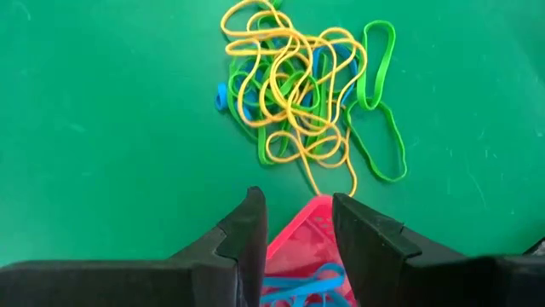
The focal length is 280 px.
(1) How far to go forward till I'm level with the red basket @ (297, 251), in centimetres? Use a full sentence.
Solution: Only counting the approach direction, the red basket @ (297, 251) is forward of the fingertip plane by 7.1 centimetres.
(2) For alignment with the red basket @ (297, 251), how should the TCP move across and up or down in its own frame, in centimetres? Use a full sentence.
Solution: To line the gripper up with the red basket @ (297, 251) in its own frame, it should move 0.6 centimetres right and 8.3 centimetres down.
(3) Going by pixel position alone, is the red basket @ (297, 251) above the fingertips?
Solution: No.
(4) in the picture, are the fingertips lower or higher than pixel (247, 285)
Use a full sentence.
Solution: In the picture, the fingertips appear higher than pixel (247, 285).
